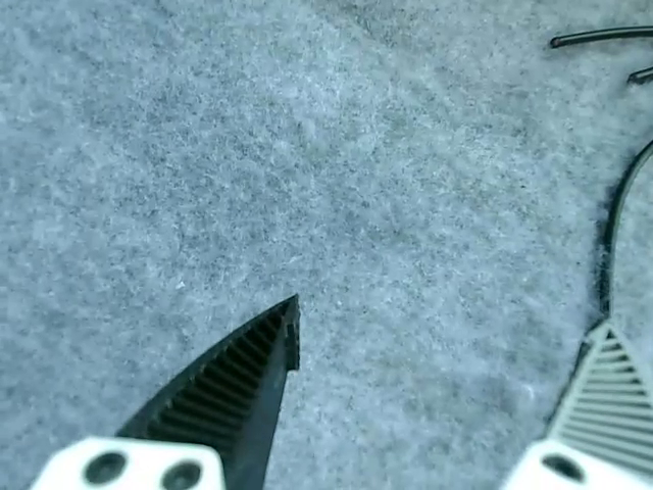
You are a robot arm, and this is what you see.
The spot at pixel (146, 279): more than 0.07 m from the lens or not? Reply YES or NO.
YES.

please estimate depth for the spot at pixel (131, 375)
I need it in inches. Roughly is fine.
6 in.

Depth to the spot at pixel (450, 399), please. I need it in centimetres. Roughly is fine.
15 cm.

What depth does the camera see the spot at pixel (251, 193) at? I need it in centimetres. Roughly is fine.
15 cm.

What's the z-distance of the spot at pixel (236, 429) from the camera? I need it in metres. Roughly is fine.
0.09 m.

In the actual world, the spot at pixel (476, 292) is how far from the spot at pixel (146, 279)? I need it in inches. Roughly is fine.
4 in.

